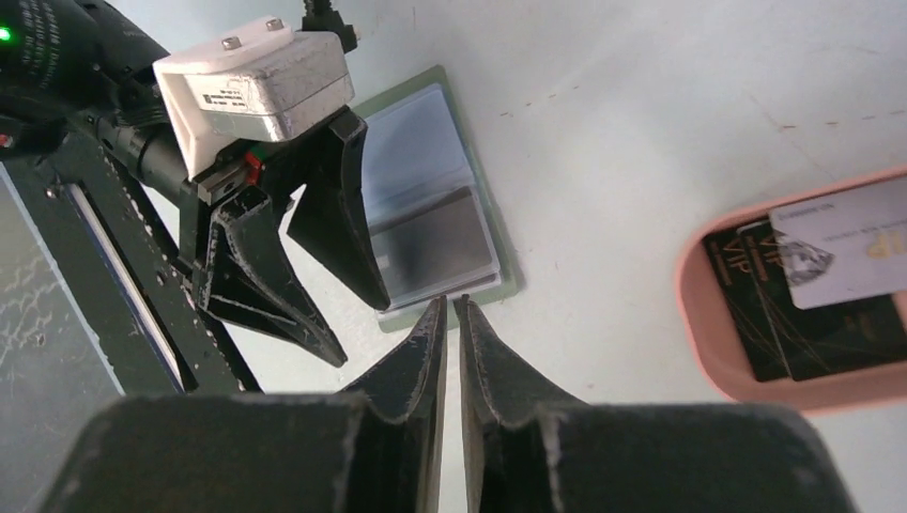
Input: Which way should the pale credit card at 842,229 slide to reach the farther side edge of the photo, left or right?
Output: Left.
Input: Laying a cloth over one half of the frame, left or right, which half leaves the pale credit card at 842,229 uncovered?
Output: Left.
Input: If the black VIP card at 722,245 slid sideways at a constant speed, which way, right or left, would get it out of the photo later?
Output: Left.
